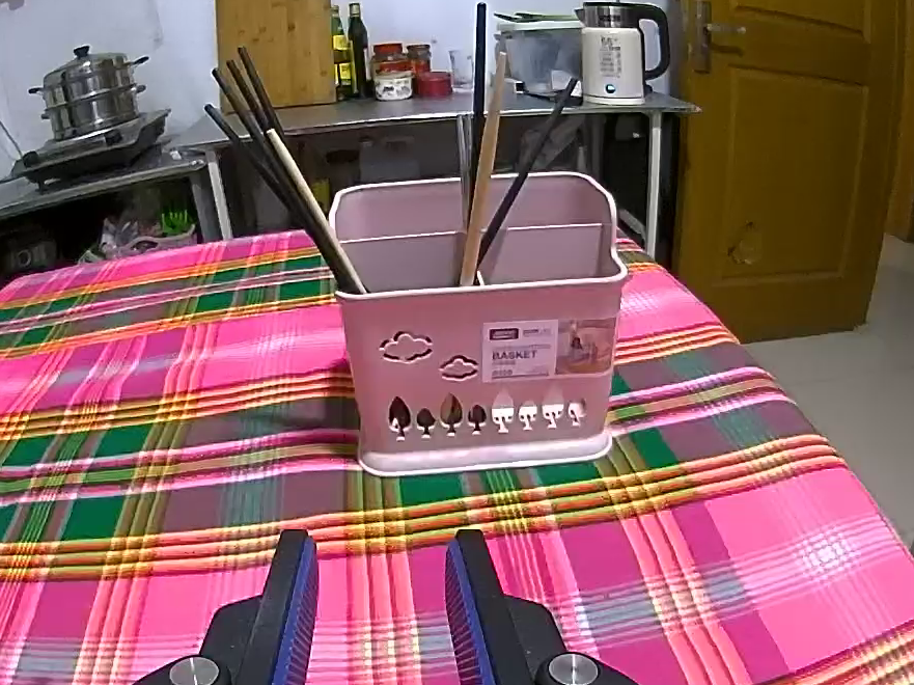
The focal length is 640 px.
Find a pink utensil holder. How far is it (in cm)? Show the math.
Position in the image: (497, 372)
Endpoints: (345, 333), (619, 312)
Span in pixels = √((619 - 345)² + (333 - 312)²) = 275 px
Actual span ≈ 13.9 cm
Depth = focal length · actual span / span in pixels = 640 · 13.9 / 275 = 32.3 cm
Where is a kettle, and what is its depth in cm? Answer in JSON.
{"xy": [613, 38], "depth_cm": 116.1}
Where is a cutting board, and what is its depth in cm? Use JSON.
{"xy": [273, 1], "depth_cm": 145.1}
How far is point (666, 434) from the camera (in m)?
0.357
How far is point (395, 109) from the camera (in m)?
1.367
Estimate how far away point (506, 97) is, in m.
1.418
